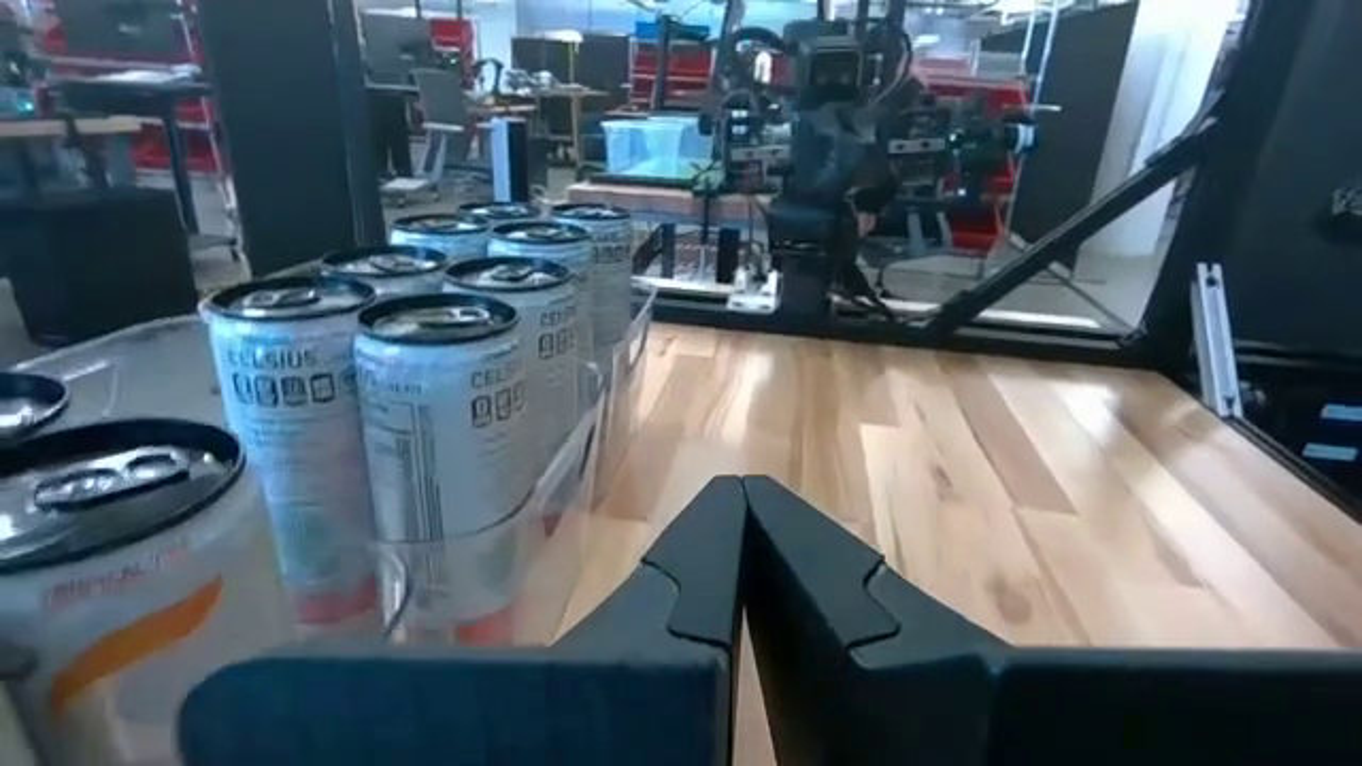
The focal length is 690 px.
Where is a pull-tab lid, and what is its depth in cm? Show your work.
Pixel: (422, 320)
Endpoints: (360, 319), (516, 319)
Apparent size = 516 - 360 = 156 px
Actual size: about 5.2 cm
Depth = focal length * actual size / apparent size = 690 * 5.2 / 156 = 23.0 cm
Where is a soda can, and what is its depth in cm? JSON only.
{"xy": [399, 269], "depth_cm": 29.3}
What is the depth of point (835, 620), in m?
0.063
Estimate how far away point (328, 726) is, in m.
0.036
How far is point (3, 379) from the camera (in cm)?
17.1
